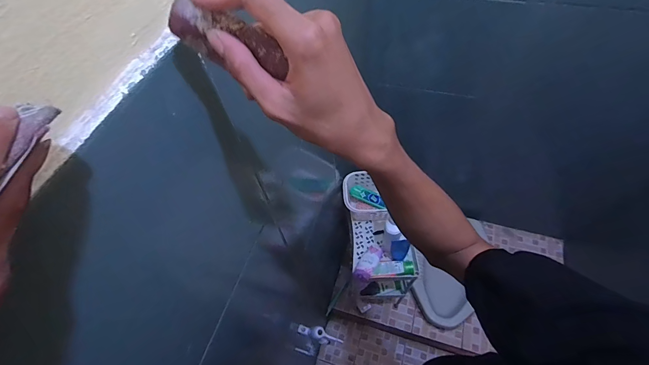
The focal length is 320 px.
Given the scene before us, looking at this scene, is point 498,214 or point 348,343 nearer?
point 348,343

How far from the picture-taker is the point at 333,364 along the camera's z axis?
1.493 m

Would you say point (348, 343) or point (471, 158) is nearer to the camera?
point (348, 343)

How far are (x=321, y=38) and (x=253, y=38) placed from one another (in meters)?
0.055

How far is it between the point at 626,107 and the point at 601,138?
0.481 ft

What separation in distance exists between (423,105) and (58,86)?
1.612m

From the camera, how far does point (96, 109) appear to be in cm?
19.7

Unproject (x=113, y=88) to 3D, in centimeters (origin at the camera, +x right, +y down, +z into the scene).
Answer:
(-13.7, -6.1, 20.7)

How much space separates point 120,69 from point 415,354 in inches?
64.09

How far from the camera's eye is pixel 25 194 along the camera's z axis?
0.442ft

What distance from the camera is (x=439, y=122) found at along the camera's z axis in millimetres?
1631

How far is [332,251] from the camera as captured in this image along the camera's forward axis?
145.9cm

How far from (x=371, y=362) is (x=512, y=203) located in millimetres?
1046

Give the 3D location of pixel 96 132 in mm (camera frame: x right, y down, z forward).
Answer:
(-138, -30, 192)

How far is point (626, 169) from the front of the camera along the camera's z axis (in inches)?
48.95

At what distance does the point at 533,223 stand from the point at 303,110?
1.759 m

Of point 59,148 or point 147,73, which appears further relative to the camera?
point 147,73

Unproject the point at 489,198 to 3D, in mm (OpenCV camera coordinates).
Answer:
(883, 86, 1690)

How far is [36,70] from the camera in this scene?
0.542 ft

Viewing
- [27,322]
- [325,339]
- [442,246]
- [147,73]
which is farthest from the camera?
[325,339]

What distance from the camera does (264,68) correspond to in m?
0.219

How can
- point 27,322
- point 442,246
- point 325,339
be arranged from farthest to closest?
point 325,339 → point 442,246 → point 27,322

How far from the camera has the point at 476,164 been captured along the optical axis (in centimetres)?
166.7
